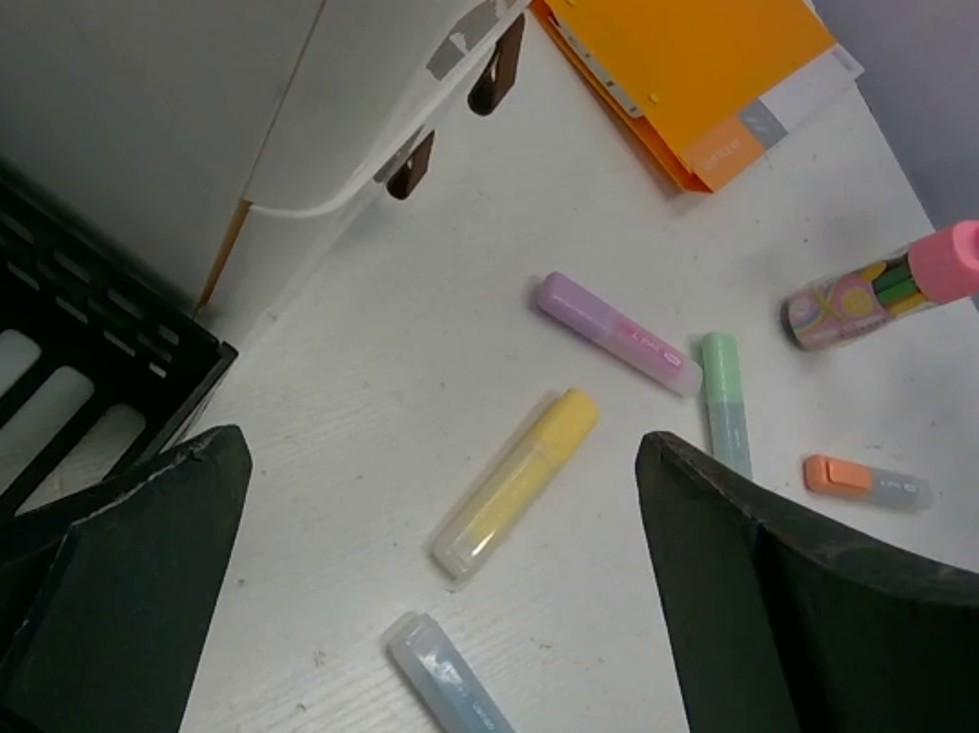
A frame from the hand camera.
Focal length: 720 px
In the approach direction, what's the distance between the fingertips and the matt black perforated file rack at (x=6, y=379)? No need to be exact. Answer in a sentence. Answer: To be level with the matt black perforated file rack at (x=6, y=379), the gripper must still advance 0.08m.
How far does the matt black perforated file rack at (x=6, y=379) sit to either side of the jaws? No need to be exact. Answer in a sentence. Answer: The off-center distance of the matt black perforated file rack at (x=6, y=379) from the gripper centerline is 0.17m to the left.
